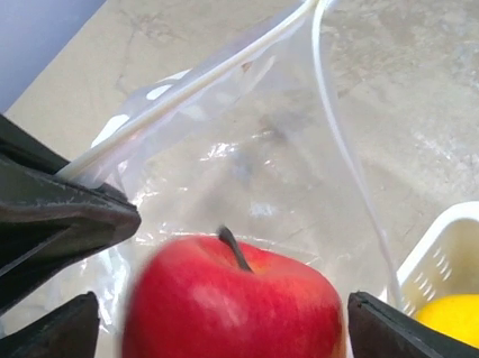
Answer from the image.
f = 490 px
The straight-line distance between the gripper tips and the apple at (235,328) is 0.014 metres.
